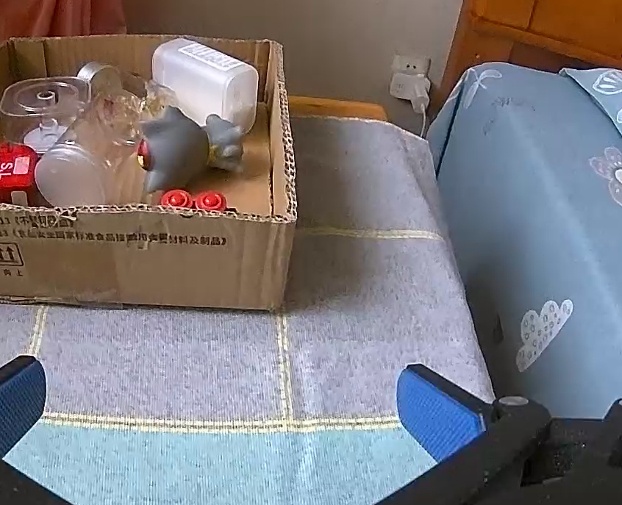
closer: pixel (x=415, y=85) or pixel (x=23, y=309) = Pixel (x=23, y=309)
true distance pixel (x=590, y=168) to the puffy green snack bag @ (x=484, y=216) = No puffy green snack bag visible
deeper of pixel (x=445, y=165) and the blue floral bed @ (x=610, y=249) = Pixel (x=445, y=165)
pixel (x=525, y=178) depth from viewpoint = 30.3 in
